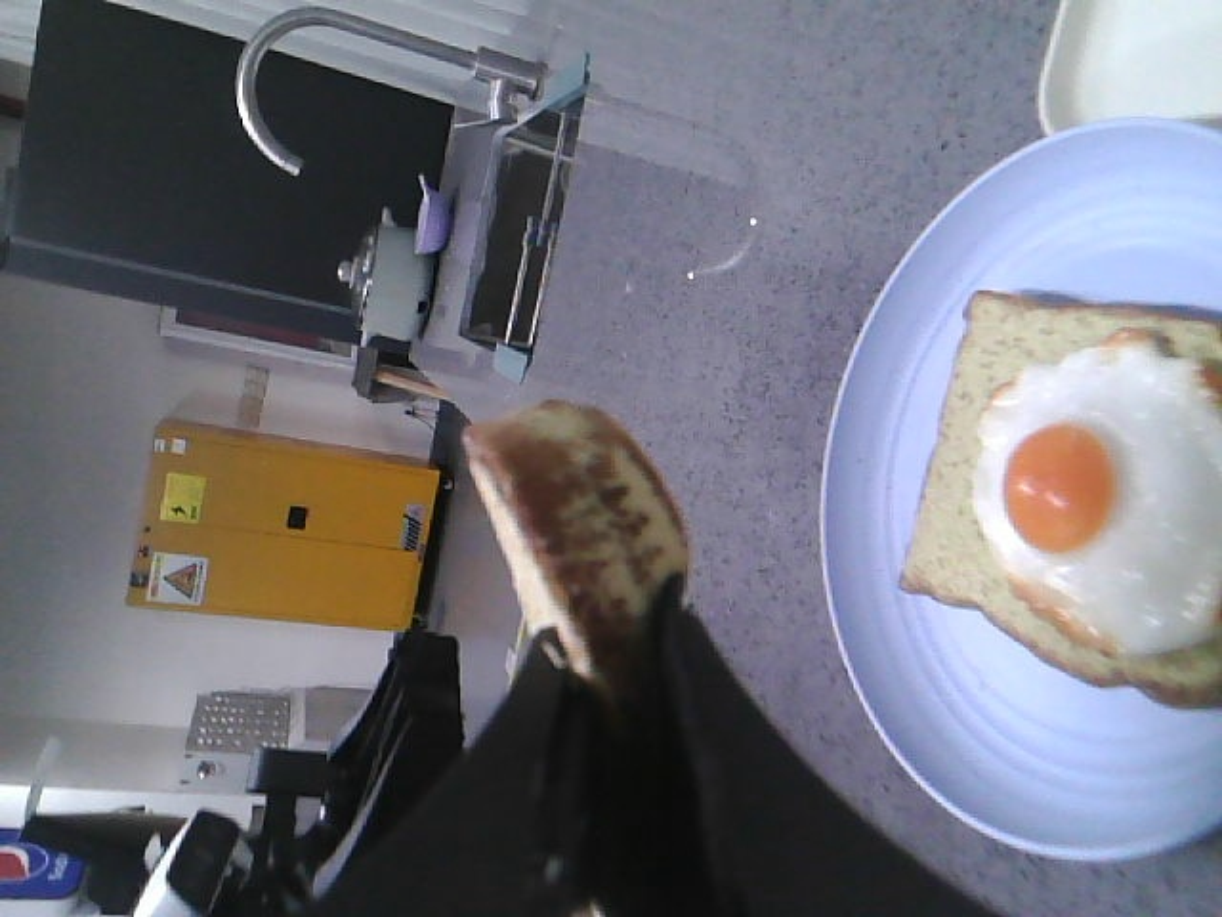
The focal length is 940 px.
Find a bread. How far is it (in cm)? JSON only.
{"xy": [587, 526], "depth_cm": 11.1}
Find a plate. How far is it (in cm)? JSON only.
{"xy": [1066, 768], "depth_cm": 29.7}
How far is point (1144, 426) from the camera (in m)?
0.26
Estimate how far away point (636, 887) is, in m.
0.10
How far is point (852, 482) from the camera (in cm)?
39.9
